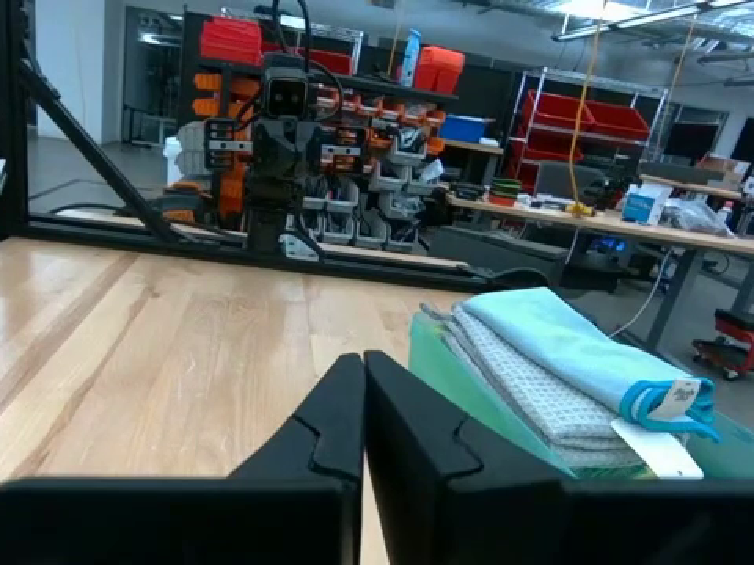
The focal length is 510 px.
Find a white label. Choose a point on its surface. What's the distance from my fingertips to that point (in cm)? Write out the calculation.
Where the fingertips would meet: at (359, 371), depth ≈ 10.9 cm
White label: at (682, 393), depth ≈ 32.0 cm
Ahead = object depth − fingertip depth = 32.0 − 10.9 = 21.1 cm
Right of the fingertips ≈ 22.6 cm
Down from the fingertips ≈ 5.1 cm
Distance = √(ahead² + right² + down²) = √(21.1² + 22.6² + 5.1²) = 31.3 cm
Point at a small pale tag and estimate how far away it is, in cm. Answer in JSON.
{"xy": [665, 455], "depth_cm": 31.0}
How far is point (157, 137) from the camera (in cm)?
521.2
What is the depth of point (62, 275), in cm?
61.2
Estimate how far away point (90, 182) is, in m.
3.485
